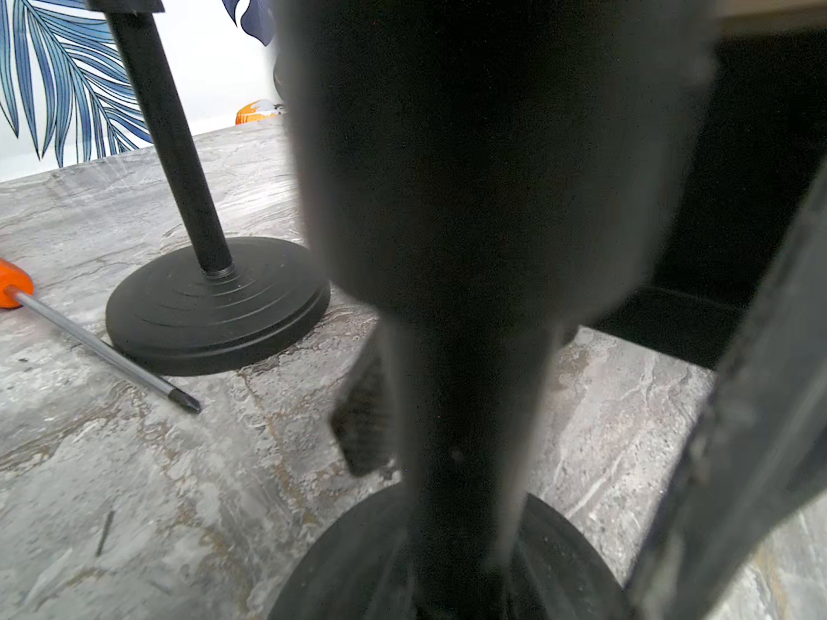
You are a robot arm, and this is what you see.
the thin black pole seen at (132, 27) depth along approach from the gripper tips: 4.8 in
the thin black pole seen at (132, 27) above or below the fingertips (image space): above
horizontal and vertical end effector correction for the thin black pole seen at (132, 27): 5.0 in left; 4.6 in up
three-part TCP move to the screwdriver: 9.9 in left; 0.5 in up; 5.5 in forward
